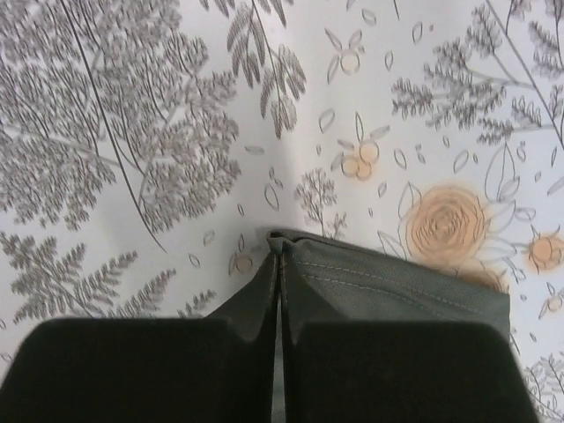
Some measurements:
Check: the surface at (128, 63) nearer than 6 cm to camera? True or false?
False
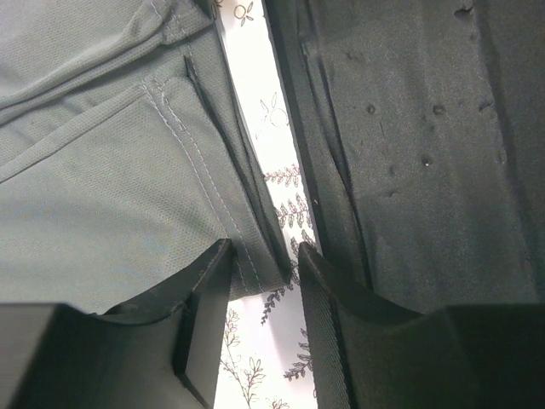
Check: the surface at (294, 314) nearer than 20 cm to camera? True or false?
True
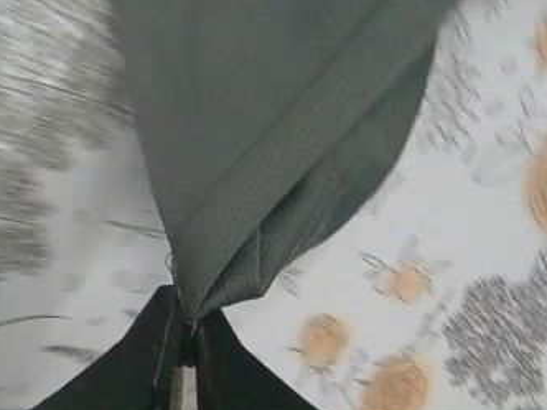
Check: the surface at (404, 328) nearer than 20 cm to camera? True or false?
False
